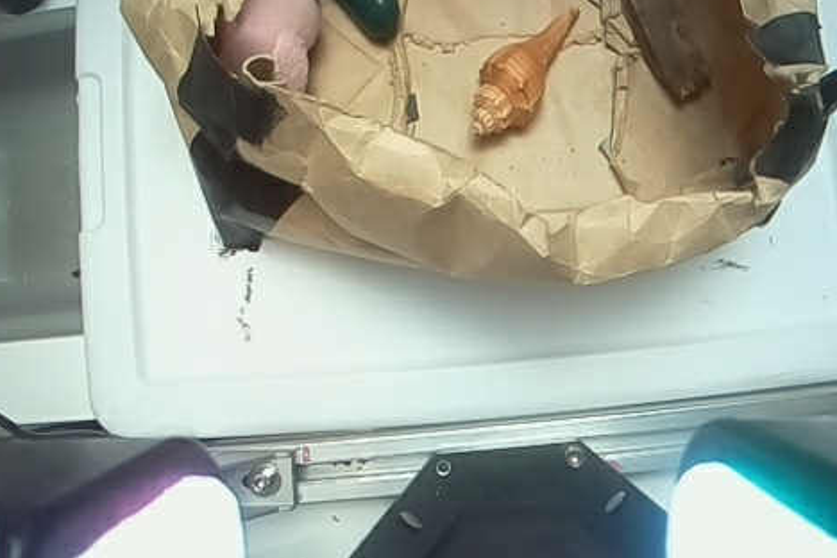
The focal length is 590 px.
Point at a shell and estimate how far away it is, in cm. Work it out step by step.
Location: (523, 74)
Endpoints: (491, 57), (545, 80)
Apparent size = sqrt((545 - 491)^2 + (80 - 57)^2) = 59 px
Actual size: about 2.8 cm
Distance = focal length * actual size / apparent size = 590 * 2.8 / 59 = 28.0 cm
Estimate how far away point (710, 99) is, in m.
0.286
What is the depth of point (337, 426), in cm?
28.4
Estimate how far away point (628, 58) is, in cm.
29.1
